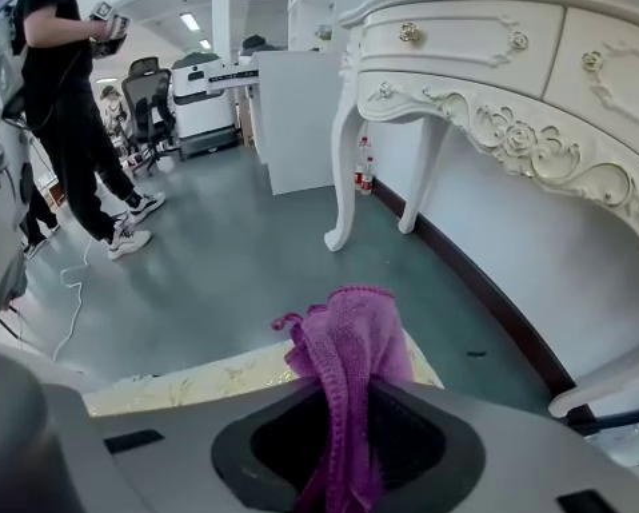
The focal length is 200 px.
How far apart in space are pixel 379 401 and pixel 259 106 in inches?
69.06

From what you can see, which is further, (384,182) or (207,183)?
(207,183)

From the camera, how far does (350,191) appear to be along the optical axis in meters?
0.652

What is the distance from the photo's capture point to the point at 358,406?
85 mm

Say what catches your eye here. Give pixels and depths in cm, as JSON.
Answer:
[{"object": "cloth", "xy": [344, 373], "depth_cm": 9.1}]

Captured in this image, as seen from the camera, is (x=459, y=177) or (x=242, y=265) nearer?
(x=459, y=177)

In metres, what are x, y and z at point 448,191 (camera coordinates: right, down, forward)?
(0.504, -0.270, 0.687)

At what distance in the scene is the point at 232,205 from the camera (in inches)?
46.28

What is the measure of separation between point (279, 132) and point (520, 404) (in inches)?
60.36

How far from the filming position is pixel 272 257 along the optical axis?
85.3 cm

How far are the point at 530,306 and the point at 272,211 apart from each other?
1.214 m

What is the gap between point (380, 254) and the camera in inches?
32.82

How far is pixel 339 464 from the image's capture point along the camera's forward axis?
0.073 m

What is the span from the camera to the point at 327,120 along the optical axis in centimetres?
101.4

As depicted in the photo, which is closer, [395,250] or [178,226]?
[395,250]

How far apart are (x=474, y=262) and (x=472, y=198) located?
246mm

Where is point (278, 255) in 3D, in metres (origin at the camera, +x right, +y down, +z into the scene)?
(-0.176, -0.004, 0.855)

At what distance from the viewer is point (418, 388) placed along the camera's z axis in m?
0.074
